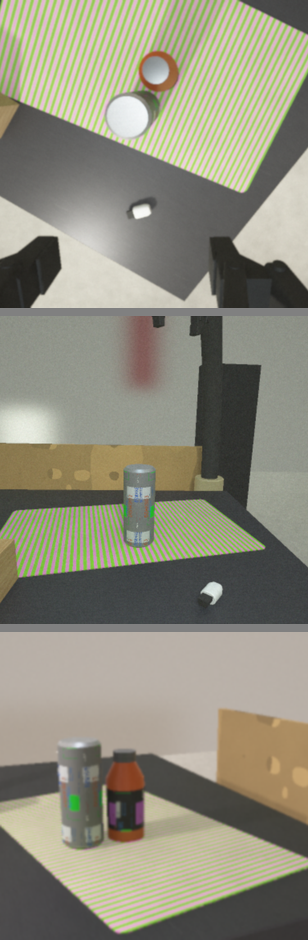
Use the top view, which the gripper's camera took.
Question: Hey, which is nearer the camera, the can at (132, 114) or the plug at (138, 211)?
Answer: The can

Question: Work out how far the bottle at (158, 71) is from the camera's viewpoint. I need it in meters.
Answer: About 0.318 meters

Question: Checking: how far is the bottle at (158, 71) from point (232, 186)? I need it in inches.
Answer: About 9.5 inches

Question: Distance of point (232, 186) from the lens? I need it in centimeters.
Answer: About 46.1 centimeters

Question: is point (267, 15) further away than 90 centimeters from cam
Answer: No

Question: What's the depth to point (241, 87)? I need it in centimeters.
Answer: About 42.2 centimeters

